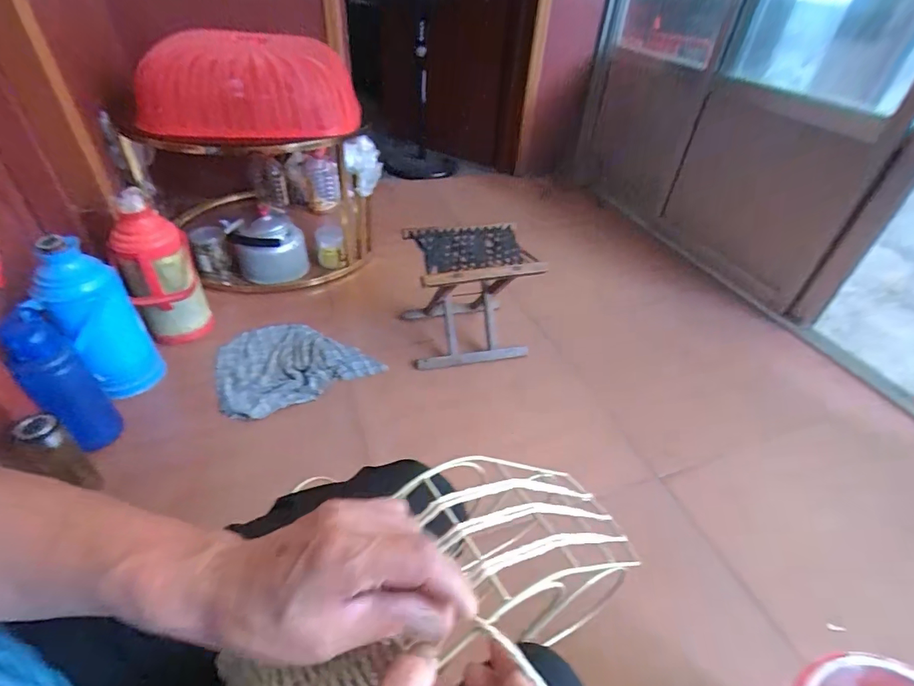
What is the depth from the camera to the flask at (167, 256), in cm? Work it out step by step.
Edges: (127, 188), (182, 343)
Real span across the view ≈ 42.1 cm
Apparent span = √((182 - 127)² + (343 - 188)²) = 164 px
Focal length ≈ 450 px
Distance from the camera = focal length × real span / apparent span = 450 × 42.1 / 164 = 115.5 cm
